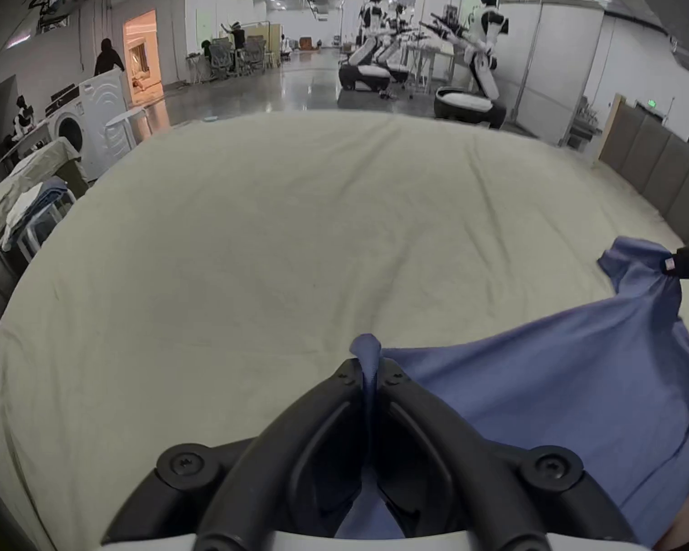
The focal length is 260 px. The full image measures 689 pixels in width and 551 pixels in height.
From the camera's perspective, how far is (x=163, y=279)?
0.269m

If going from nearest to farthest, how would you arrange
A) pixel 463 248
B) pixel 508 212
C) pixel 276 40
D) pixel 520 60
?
pixel 463 248, pixel 508 212, pixel 520 60, pixel 276 40

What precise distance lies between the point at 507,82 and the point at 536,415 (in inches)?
162.72

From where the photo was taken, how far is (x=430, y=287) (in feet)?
0.885

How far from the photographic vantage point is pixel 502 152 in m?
0.578

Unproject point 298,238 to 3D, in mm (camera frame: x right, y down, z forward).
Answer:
(-59, -45, 317)

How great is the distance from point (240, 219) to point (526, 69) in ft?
12.561

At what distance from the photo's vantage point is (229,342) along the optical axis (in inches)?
8.87

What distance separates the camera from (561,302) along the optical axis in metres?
0.252

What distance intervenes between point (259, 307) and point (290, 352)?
6.0 centimetres

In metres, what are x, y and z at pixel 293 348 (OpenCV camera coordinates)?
(-0.046, 0.066, 0.225)

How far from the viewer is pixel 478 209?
14.71 inches

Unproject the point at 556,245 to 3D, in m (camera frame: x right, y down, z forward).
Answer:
(0.347, -0.042, 0.324)

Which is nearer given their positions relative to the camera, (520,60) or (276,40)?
(520,60)

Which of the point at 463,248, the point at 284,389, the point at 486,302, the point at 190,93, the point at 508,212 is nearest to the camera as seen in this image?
the point at 284,389

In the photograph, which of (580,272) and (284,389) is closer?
(284,389)

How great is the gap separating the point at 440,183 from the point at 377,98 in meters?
3.157

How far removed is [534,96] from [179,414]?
12.465 ft

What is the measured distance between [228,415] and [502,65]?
4.446 m

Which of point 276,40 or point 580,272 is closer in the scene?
point 580,272

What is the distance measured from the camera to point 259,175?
425 millimetres

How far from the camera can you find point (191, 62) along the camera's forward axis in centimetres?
407.1

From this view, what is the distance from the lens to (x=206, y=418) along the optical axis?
0.177 meters
